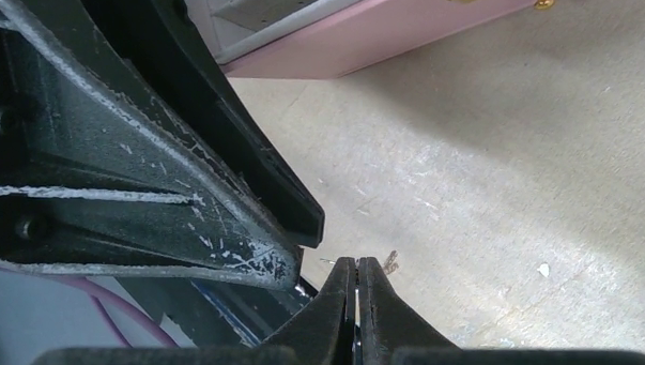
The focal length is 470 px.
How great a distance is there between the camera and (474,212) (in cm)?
21.5

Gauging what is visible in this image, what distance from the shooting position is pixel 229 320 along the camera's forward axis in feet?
1.065

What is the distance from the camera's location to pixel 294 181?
145mm

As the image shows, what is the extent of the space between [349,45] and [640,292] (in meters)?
0.155

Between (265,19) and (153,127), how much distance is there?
0.086 m

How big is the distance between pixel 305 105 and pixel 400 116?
2.37 inches

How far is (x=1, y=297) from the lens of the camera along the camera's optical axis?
0.574 m

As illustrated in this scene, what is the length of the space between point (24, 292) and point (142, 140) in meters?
0.521

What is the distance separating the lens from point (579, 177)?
0.185 meters

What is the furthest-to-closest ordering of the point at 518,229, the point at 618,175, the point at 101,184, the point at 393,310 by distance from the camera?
the point at 518,229 → the point at 618,175 → the point at 101,184 → the point at 393,310

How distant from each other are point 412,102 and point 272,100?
9.1 centimetres

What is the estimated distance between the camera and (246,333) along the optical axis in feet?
1.046

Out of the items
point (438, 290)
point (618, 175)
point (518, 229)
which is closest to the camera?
point (618, 175)

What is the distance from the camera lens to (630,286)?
0.178m

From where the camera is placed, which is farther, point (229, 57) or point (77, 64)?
point (229, 57)

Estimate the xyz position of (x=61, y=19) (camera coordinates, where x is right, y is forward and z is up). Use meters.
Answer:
(-0.054, 0.105, 0.034)

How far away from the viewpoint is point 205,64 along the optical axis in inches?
5.55

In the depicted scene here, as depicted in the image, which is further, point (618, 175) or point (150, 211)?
point (618, 175)

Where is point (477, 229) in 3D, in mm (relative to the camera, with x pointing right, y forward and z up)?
(74, 215, -22)

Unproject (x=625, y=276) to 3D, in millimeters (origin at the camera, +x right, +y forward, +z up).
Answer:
(125, 179, -39)

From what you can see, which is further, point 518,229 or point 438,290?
point 438,290

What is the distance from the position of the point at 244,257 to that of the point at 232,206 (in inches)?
0.62

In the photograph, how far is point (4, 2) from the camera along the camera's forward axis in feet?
0.317
